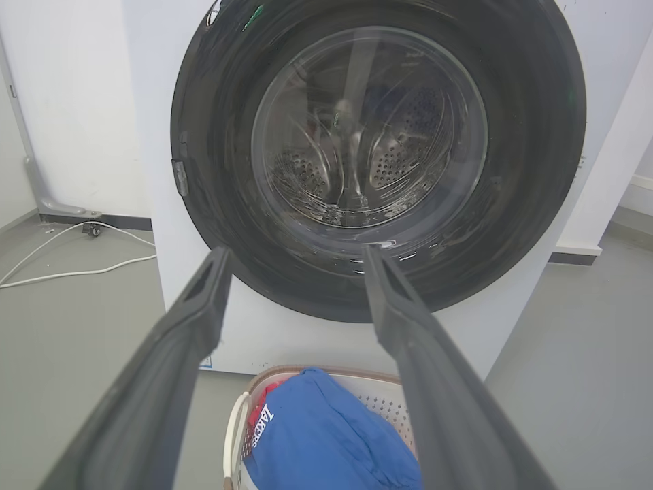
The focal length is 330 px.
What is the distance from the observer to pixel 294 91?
421mm

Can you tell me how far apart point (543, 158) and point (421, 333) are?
0.426 meters

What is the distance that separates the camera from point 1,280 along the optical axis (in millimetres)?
855

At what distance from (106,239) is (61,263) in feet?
0.537

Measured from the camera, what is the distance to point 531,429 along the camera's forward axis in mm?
667

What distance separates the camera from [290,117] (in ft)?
1.461

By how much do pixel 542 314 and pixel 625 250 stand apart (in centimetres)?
70.7

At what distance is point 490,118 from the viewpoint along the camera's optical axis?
40.0cm

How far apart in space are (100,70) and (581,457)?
147.0 cm

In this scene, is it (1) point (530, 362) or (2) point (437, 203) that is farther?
(1) point (530, 362)

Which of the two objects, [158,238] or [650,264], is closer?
[158,238]

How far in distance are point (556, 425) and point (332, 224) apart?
2.020ft

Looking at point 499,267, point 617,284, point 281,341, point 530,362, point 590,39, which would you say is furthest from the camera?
point 617,284

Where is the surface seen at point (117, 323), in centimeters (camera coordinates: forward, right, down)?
(78.9, -51.6, 19.5)

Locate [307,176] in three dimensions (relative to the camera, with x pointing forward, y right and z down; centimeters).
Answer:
(49.7, -2.8, -10.3)

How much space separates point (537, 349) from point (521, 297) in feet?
1.332

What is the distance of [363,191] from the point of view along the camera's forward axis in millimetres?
508

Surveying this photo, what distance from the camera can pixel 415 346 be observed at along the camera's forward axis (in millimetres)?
72

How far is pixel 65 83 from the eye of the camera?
2.984 feet

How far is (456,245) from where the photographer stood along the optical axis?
475mm

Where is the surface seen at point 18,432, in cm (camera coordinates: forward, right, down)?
(54.1, -54.7, 33.6)

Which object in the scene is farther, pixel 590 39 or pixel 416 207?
pixel 416 207

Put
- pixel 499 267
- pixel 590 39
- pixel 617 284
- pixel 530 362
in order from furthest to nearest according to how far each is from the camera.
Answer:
pixel 617 284 → pixel 530 362 → pixel 499 267 → pixel 590 39
